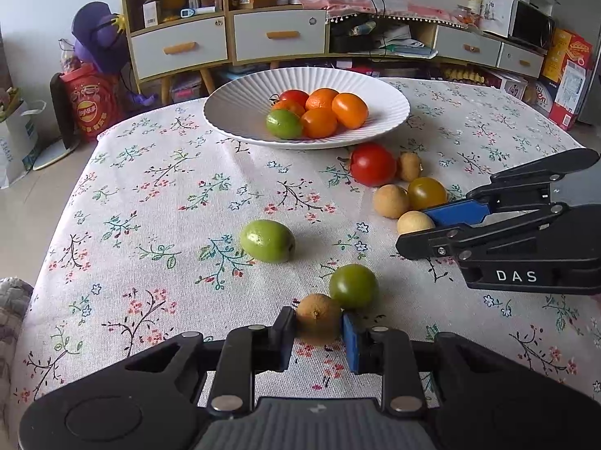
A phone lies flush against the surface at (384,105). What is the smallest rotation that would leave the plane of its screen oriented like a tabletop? Approximately 29°.
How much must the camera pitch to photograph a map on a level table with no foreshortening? Approximately 45°.
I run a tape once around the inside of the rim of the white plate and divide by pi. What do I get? Approximately 0.196 meters.
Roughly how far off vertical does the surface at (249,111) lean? Approximately 65°.
